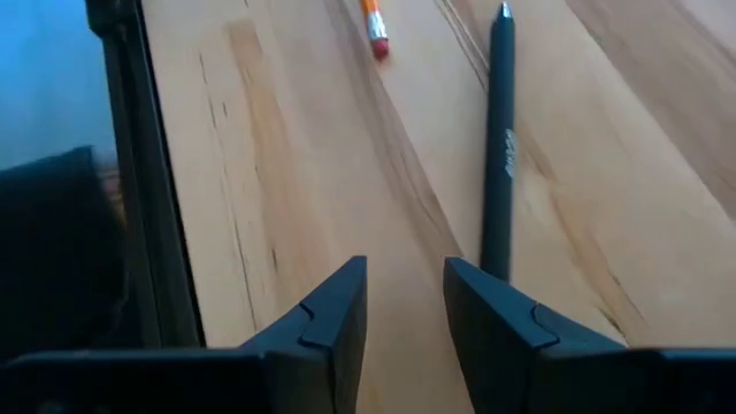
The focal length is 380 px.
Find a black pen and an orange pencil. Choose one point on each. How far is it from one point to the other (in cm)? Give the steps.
Black pen: pixel (499, 127), depth ≈ 13.9 cm
Orange pencil: pixel (374, 21), depth ≈ 16.2 cm
Difference in the image plane ≈ 6.9 cm
Depth difference = 16.2 - 13.9 = 2.3 cm
Total distance = sqrt(difference in the image plane^2 + depth difference^2) = sqrt(6.9^2 + 2.3^2) = 7.3 cm
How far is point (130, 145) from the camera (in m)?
0.161
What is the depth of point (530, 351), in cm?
5.9
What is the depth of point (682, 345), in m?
0.113
